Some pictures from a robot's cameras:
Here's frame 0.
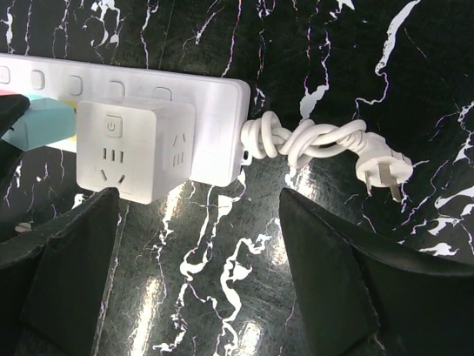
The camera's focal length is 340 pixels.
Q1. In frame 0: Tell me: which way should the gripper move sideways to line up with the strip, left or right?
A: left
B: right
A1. A: left

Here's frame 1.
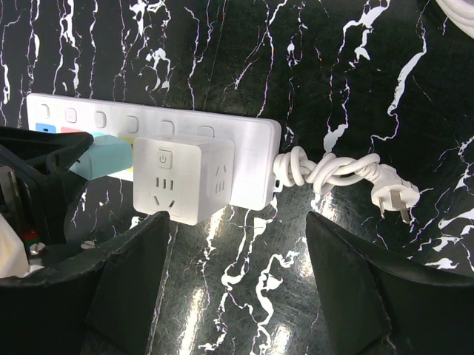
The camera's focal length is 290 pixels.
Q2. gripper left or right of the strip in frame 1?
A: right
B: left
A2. A: right

